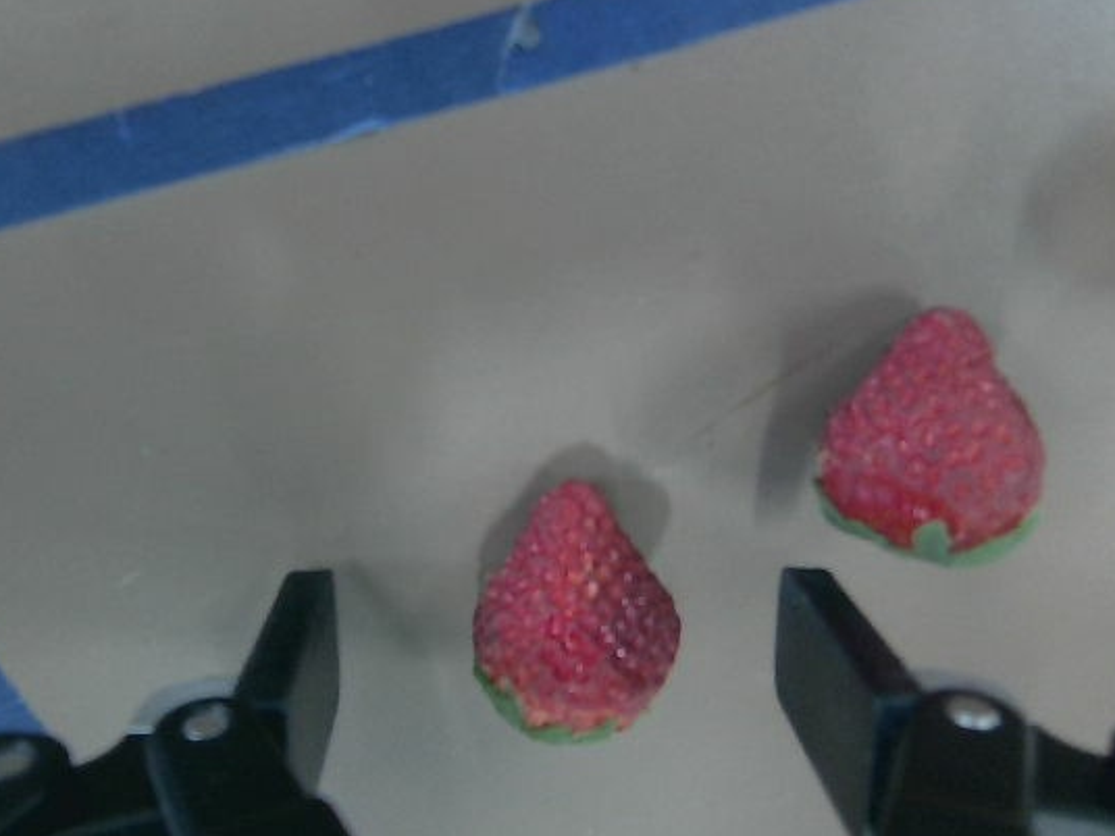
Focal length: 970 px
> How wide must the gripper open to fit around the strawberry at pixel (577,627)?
Around 3.0 centimeters
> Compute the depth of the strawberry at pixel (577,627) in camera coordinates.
Around 13.7 centimeters
